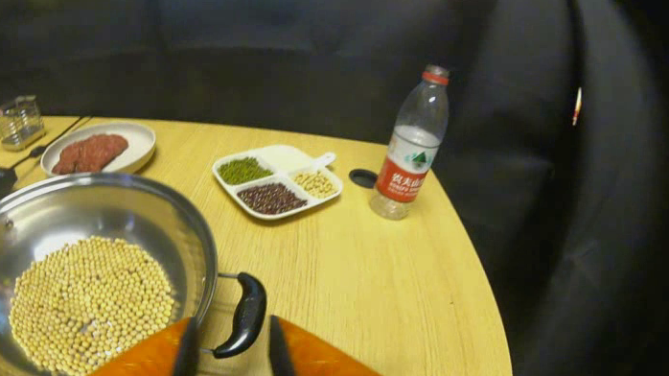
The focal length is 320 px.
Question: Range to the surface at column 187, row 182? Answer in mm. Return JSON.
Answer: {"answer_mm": 414}

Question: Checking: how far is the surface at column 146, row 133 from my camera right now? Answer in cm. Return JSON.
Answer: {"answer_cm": 48}

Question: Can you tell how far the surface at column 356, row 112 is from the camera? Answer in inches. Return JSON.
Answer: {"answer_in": 25}

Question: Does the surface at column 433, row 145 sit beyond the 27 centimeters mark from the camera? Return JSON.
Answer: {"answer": true}

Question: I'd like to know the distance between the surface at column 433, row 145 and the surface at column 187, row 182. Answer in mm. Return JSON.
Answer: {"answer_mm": 345}

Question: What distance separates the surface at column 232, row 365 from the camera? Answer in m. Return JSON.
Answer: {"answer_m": 0.21}

